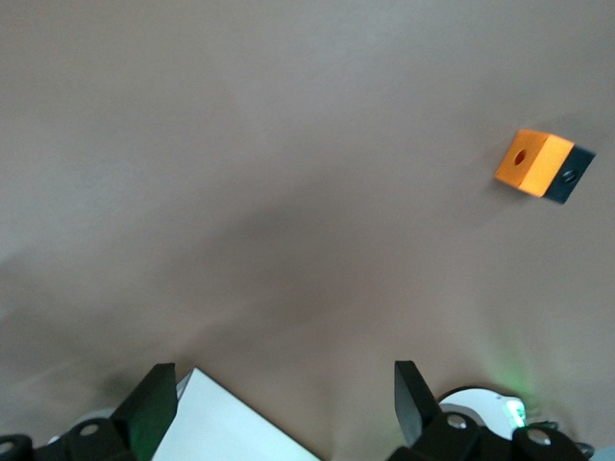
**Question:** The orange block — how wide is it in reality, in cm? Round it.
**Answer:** 9

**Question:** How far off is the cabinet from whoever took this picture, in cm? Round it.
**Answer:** 61

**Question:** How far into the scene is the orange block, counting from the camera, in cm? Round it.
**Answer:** 45

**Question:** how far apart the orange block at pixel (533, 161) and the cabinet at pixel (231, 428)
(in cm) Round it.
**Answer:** 60

